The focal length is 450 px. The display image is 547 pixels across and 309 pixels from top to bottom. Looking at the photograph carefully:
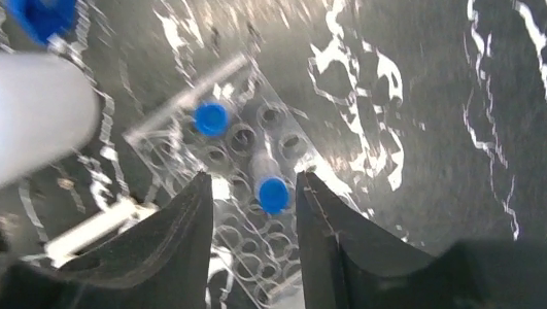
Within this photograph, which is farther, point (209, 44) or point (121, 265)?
point (209, 44)

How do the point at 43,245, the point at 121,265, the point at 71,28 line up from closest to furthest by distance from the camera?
the point at 121,265, the point at 71,28, the point at 43,245

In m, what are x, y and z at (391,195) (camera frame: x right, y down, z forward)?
(0.071, 0.024, 0.272)

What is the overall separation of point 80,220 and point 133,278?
225 millimetres

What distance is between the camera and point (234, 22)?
247mm

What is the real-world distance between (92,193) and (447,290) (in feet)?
0.829

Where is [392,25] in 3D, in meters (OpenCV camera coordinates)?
(0.068, -0.074, 0.252)

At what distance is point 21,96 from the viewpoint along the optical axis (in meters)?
0.170

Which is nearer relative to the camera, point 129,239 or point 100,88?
point 129,239

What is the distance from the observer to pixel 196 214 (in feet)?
0.365

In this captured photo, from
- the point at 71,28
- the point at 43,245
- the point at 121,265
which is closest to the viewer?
the point at 121,265

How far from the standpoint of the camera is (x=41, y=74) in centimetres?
19.9

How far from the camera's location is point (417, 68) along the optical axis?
25.8 cm

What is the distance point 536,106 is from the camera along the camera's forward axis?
10.46 inches

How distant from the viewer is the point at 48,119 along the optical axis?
7.58 inches

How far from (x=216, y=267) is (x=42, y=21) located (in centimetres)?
16.9

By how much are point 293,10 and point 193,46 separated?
0.197ft

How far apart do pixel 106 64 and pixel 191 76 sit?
0.048m

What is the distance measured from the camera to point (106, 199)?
264mm

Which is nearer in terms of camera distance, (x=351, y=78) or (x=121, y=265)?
(x=121, y=265)

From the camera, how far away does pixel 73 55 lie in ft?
0.808

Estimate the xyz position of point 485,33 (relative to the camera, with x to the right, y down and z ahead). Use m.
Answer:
(0.122, -0.070, 0.256)

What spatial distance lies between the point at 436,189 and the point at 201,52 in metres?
0.161
